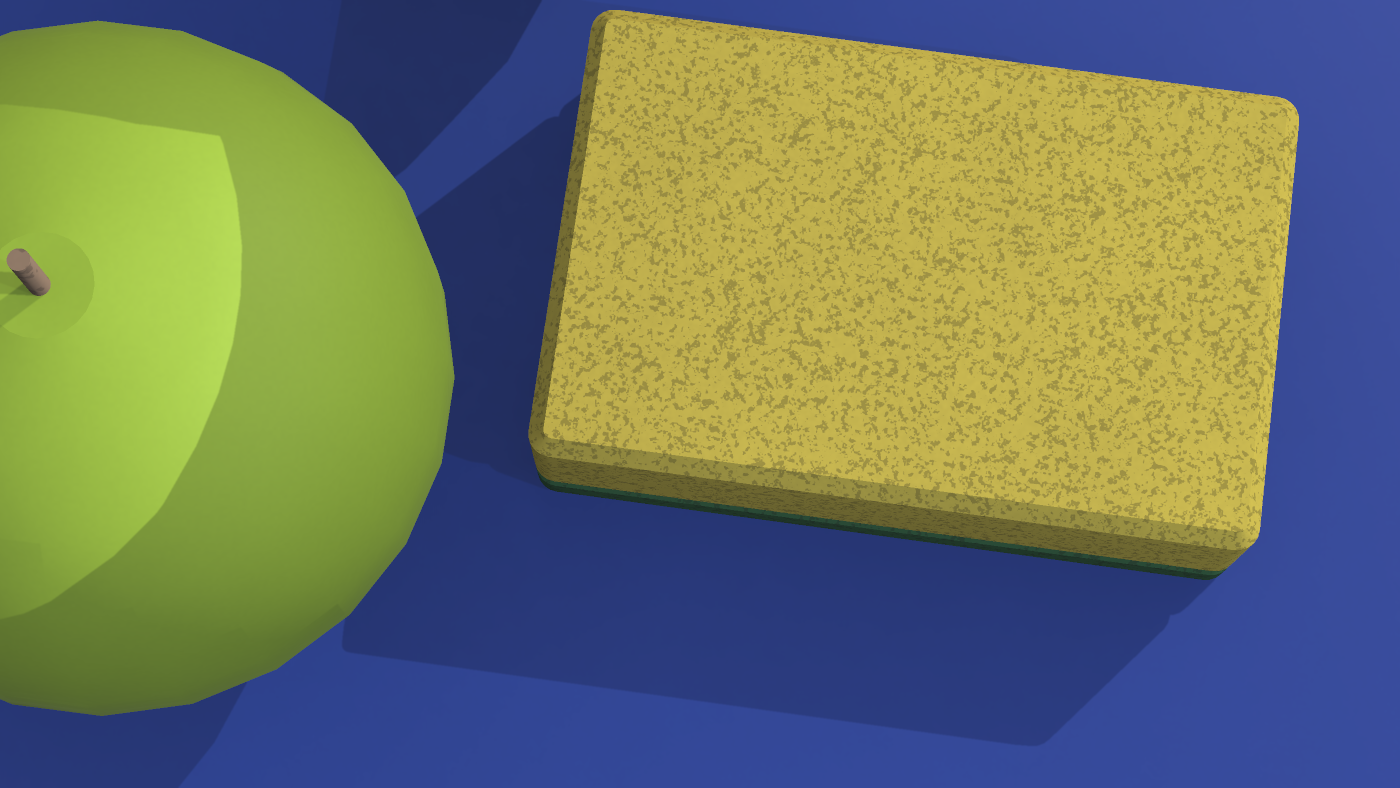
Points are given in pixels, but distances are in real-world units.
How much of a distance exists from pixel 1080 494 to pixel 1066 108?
5.1 centimetres

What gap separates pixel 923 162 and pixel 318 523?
9.6 cm

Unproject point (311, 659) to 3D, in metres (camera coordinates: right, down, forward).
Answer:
(-0.052, 0.035, 0.387)

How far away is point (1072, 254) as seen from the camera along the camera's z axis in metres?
0.373

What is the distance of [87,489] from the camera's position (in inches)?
12.52

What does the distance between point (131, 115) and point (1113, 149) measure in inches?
5.01

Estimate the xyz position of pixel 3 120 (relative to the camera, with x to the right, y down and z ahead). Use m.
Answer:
(-0.078, -0.031, 0.327)

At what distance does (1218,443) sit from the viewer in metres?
0.367

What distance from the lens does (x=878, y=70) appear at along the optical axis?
37.9 centimetres

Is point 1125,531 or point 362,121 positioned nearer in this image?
point 1125,531

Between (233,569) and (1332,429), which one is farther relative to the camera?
(1332,429)

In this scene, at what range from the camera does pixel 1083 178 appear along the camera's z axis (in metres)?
0.375

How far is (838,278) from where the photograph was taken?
1.221 feet

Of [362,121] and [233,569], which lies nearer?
[233,569]

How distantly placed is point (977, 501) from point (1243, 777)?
2.16 inches

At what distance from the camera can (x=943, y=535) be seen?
0.385 metres

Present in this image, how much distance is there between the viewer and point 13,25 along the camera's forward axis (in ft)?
1.335

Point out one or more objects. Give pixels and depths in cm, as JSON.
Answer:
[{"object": "sponge", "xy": [917, 295], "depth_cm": 37.2}]
